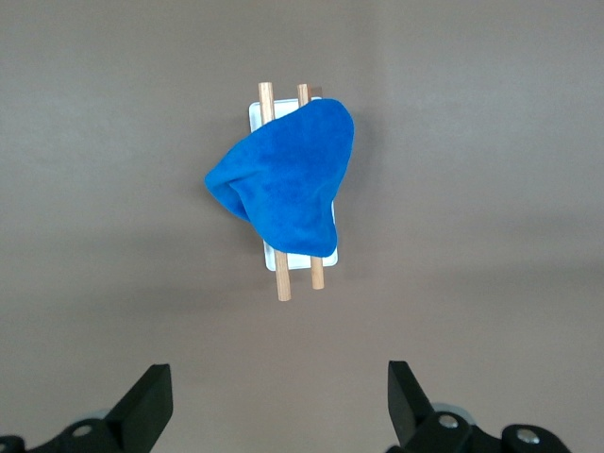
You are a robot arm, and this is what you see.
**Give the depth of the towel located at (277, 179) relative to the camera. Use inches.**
Its depth is about 15.1in.

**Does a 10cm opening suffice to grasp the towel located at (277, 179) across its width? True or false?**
false

